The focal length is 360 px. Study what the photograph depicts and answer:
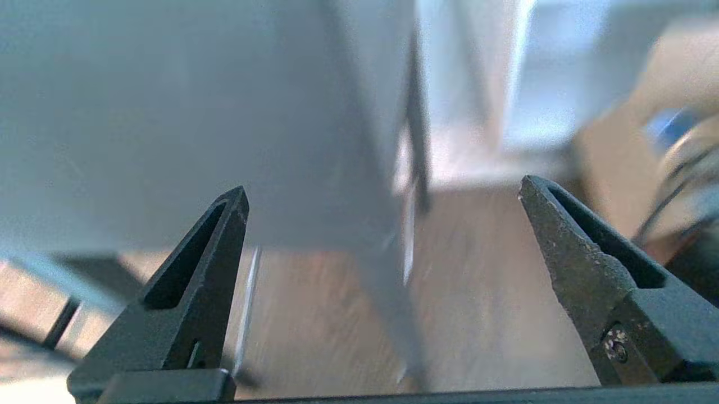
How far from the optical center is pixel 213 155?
184mm

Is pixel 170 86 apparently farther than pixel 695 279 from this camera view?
No

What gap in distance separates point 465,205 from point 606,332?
854mm

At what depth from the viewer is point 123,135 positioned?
0.179 metres

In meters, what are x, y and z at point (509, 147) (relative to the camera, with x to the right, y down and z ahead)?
(0.339, -0.127, 0.820)

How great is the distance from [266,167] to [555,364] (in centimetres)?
69.2

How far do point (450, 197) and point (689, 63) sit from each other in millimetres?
512

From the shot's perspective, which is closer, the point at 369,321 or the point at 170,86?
the point at 170,86

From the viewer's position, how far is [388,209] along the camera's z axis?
219mm

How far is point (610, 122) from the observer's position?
2.323 ft

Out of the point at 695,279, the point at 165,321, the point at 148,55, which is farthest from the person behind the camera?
the point at 695,279

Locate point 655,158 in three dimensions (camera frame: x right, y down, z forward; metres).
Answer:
(0.537, -0.082, 0.649)

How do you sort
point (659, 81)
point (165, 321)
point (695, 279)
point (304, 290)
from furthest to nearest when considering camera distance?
point (304, 290) > point (659, 81) > point (695, 279) > point (165, 321)

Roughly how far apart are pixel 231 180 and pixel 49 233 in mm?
177

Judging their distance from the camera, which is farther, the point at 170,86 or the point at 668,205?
the point at 668,205

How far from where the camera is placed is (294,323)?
803 mm

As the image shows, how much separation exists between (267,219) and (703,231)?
2.057ft

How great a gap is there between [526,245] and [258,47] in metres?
0.803

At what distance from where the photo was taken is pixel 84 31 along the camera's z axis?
13.6cm

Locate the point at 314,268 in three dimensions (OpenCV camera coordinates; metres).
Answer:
(-0.113, 0.158, 0.880)

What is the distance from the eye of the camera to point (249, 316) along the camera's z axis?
2.740 feet

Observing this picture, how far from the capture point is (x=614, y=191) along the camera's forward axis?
0.641 metres

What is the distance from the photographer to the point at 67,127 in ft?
0.582
